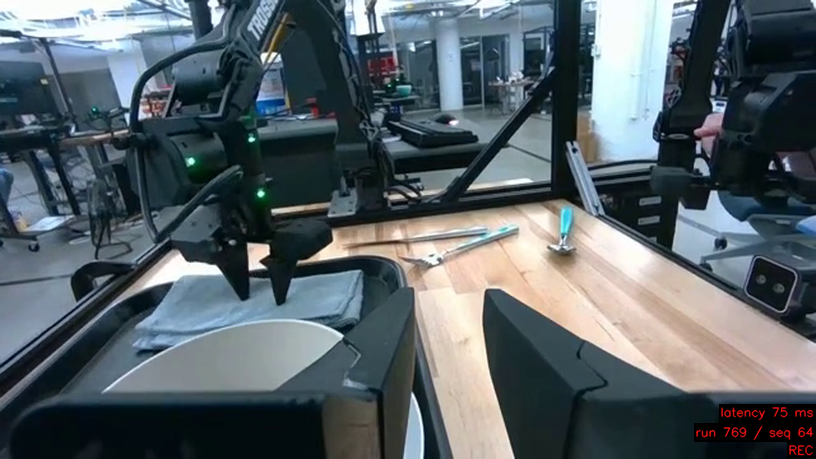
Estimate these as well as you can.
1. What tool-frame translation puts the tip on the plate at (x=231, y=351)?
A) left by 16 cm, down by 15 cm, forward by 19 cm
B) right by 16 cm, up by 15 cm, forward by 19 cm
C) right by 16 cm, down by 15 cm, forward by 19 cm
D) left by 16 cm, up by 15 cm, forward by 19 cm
A
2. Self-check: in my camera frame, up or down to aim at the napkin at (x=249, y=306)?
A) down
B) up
A
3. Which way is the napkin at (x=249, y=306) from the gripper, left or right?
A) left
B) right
A
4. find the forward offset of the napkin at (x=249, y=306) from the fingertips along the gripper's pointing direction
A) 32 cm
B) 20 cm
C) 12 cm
A
